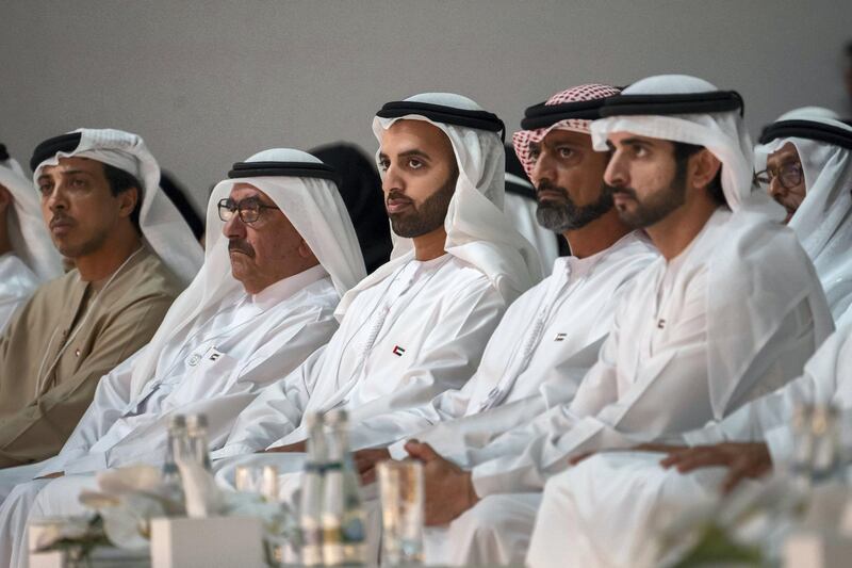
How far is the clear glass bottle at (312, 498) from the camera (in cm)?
563.2
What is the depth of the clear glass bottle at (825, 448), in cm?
483.7
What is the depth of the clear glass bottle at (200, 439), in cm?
624.0
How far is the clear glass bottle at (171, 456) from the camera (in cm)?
630.5
